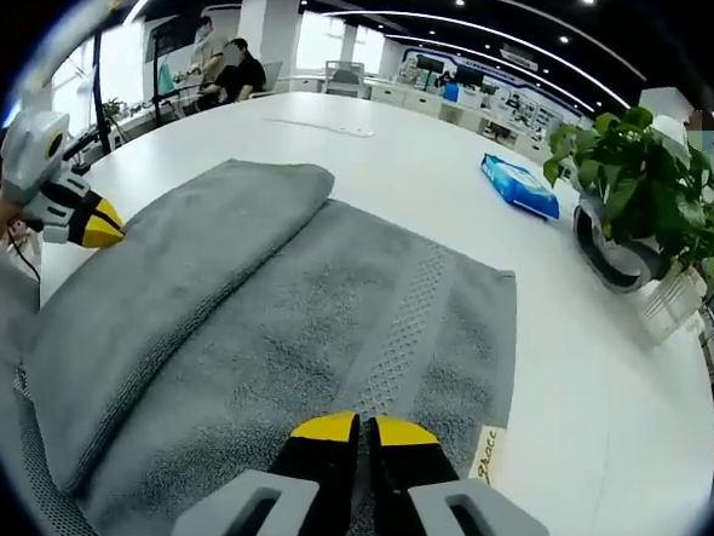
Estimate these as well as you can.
the surface at <263, 154> distance from viewpoint	33.7 cm
the surface at <570, 264> or the surface at <344, 375> farther away	The surface at <570, 264>
the surface at <433, 388> distance from viewpoint	12.5 cm
estimated depth of the surface at <482, 425>	11.0 cm
camera range to the surface at <186, 405>	9.7 cm
the surface at <540, 140> depth	183.9 cm
